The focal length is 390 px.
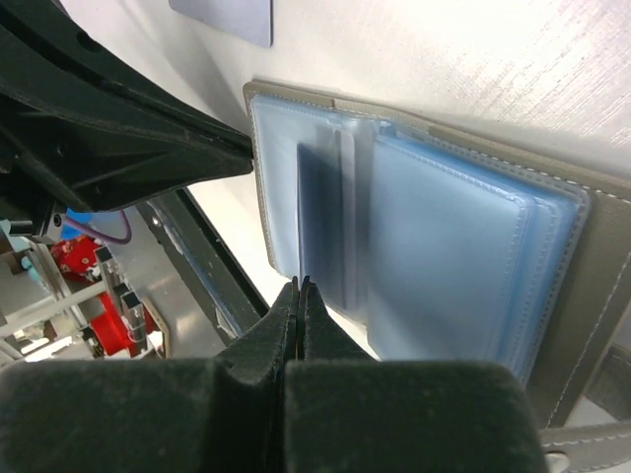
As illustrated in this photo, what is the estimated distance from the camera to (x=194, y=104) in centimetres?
22.9

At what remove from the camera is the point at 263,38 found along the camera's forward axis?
0.15 meters

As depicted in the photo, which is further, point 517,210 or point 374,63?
point 374,63

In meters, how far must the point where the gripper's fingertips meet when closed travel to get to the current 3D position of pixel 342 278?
0.03

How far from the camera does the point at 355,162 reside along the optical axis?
138 mm

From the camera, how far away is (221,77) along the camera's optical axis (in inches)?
7.57

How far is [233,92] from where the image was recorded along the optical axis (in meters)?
0.19

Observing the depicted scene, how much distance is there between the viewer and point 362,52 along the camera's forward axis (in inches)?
4.84

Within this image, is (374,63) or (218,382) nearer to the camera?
(218,382)

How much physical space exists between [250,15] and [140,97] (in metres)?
0.06

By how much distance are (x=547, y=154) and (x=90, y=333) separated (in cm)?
115.1

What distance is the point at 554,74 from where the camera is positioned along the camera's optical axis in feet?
0.28

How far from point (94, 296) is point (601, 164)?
225.1 centimetres

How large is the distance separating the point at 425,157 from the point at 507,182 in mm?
22

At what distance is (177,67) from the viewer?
0.735 feet

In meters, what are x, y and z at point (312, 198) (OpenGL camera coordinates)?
(-0.003, 0.017, -0.161)

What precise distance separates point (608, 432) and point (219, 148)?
0.17 m

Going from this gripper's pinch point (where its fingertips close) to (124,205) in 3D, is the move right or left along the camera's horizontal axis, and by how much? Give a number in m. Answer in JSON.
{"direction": "left", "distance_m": 0.089}

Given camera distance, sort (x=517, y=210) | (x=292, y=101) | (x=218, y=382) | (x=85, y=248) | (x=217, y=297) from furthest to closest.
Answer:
(x=85, y=248), (x=217, y=297), (x=292, y=101), (x=517, y=210), (x=218, y=382)

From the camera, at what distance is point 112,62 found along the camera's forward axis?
15.4 cm

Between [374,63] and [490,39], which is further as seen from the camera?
[374,63]

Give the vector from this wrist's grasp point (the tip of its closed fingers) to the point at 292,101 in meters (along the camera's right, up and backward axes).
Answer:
(-0.004, 0.074, -0.005)

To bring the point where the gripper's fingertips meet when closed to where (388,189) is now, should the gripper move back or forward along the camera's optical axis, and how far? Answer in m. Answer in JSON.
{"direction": "back", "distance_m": 0.030}

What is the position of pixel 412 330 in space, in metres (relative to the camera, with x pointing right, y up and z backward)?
(0.033, -0.032, -0.135)

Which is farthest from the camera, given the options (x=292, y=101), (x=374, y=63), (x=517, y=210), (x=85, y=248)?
(x=85, y=248)

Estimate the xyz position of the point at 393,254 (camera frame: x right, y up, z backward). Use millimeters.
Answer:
(25, -5, -128)

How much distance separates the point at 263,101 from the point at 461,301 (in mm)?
111
